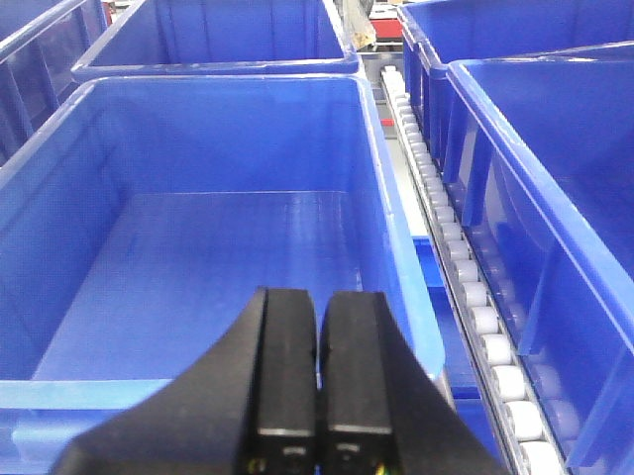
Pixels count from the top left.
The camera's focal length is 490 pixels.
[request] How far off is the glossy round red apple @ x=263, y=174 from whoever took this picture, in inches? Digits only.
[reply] no glossy round red apple visible
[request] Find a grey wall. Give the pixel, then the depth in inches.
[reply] not in frame
